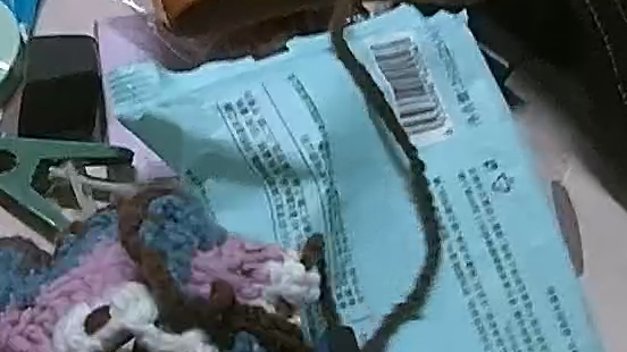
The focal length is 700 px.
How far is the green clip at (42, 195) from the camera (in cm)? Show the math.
Physical size ≈ 2.5 cm
Endpoints: (40, 226), (46, 139)
Size in pixels = sqrt((46 - 40)^2 + (226 - 139)^2) = 87 px
Depth = focal length * physical size / size in pixels = 700 * 2.5 / 87 = 20.1 cm
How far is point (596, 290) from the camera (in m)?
0.19
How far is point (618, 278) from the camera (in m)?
0.20
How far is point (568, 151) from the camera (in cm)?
22.1
